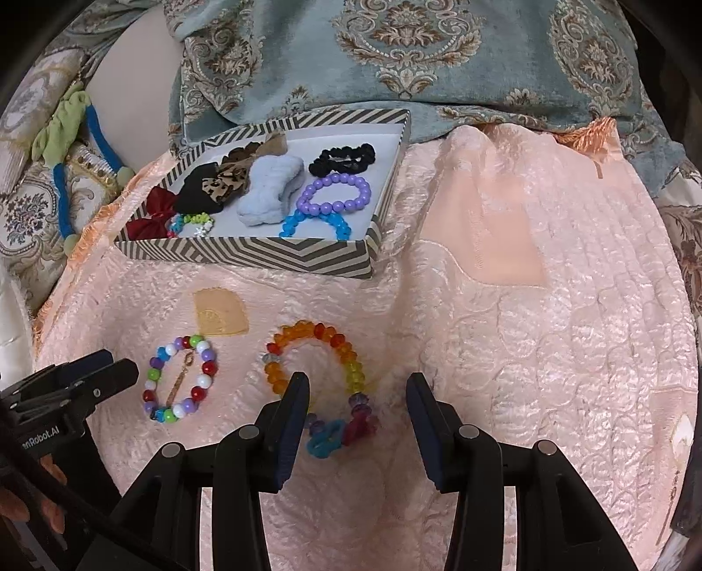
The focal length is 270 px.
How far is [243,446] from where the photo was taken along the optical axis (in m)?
0.068

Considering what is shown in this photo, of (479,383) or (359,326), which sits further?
(359,326)

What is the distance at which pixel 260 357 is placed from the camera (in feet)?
0.510

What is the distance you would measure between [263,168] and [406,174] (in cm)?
13.4

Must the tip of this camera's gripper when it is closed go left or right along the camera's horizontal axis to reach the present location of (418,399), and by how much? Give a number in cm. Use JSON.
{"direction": "right", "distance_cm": 2.2}

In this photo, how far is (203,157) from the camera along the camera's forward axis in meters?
0.338

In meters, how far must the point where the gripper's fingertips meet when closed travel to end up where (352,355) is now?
0.018

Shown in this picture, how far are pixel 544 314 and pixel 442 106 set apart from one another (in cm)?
31.8

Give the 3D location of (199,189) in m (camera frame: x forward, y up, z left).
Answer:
(0.234, 0.131, 0.165)

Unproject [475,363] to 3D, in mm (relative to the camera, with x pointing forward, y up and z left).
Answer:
(127, -27, -62)

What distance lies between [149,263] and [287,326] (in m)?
0.213

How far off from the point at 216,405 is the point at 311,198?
0.613ft

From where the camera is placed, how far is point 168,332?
18.2 centimetres

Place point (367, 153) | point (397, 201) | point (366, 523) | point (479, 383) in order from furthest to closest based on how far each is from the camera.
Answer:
1. point (367, 153)
2. point (397, 201)
3. point (479, 383)
4. point (366, 523)

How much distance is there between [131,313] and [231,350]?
0.492 feet

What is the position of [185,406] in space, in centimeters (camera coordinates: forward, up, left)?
(13.6, -5.9, 10.4)

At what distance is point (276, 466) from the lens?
6.5cm

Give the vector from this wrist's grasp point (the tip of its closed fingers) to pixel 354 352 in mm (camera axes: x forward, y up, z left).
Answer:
(13, 15, 1)

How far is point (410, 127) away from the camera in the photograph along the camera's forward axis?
0.855 ft

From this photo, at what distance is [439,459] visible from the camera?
6.4 centimetres

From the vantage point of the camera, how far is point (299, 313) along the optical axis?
16.9cm

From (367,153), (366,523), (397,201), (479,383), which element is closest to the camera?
(366,523)

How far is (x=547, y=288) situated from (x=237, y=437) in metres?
0.184

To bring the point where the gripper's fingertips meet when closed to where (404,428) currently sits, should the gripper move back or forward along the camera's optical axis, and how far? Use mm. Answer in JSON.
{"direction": "back", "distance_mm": 18}

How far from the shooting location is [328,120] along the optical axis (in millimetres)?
277

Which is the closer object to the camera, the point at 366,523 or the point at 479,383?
the point at 366,523

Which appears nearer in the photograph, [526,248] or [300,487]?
[300,487]
